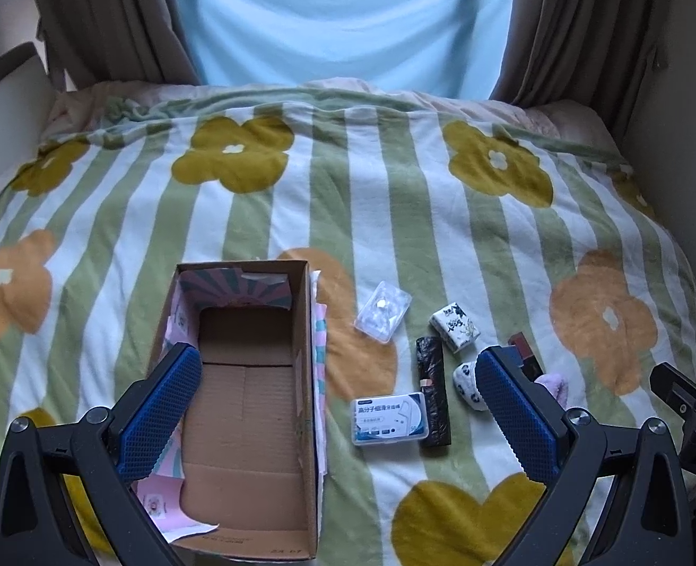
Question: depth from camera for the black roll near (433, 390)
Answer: Roughly 0.385 m

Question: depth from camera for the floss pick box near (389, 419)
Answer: Roughly 0.349 m

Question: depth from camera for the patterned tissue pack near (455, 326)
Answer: Roughly 0.433 m

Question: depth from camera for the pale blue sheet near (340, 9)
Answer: Roughly 0.734 m

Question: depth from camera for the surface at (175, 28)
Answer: Roughly 0.607 m

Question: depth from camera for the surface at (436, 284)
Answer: Roughly 0.492 m

